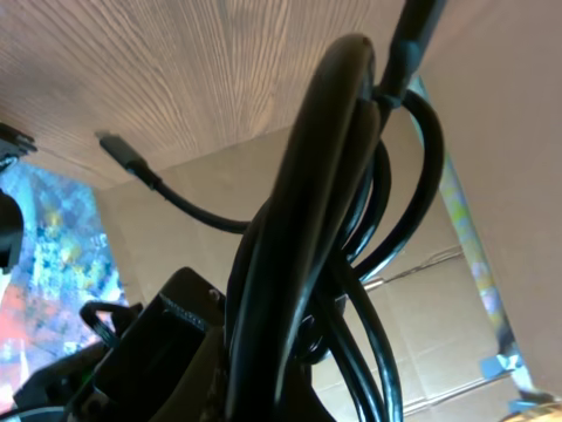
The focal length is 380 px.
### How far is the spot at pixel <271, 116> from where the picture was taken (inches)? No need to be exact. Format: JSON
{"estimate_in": 32}

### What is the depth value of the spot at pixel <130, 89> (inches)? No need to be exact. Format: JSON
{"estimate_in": 19}

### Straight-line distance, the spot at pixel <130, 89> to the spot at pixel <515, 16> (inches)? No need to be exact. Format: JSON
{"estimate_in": 23}

